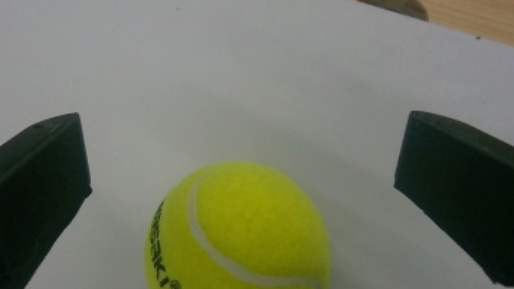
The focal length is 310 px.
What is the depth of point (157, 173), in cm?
16.9
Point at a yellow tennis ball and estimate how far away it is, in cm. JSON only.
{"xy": [236, 239], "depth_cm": 8.8}
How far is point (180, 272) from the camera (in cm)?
9.0
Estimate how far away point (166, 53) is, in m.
0.20
